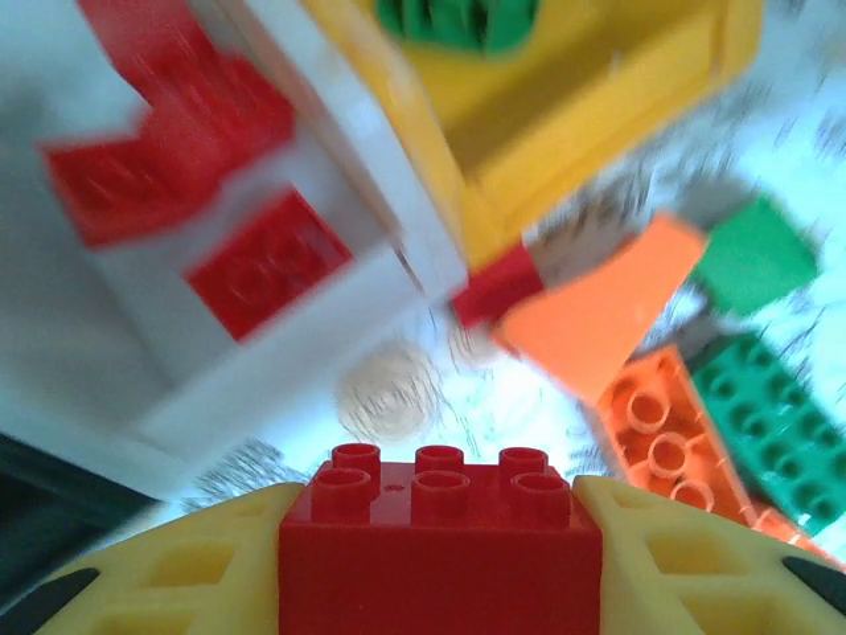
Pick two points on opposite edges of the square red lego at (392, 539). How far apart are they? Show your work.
Physical size ≈ 4.4 cm
Edges: (279, 539), (600, 539)
Size in the image = 600 − 279 = 321 px
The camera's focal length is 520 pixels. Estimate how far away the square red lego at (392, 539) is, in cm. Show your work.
Depth = focal length × physical size / size in the image = 520 × 4.4 / 321 = 7.1 cm
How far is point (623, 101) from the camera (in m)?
0.157
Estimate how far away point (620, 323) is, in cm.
16.0
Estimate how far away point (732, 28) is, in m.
0.157
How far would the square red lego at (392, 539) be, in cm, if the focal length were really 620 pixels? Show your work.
Depth = focal length × physical size / size in the image = 620 × 4.4 / 321 = 8.5 cm
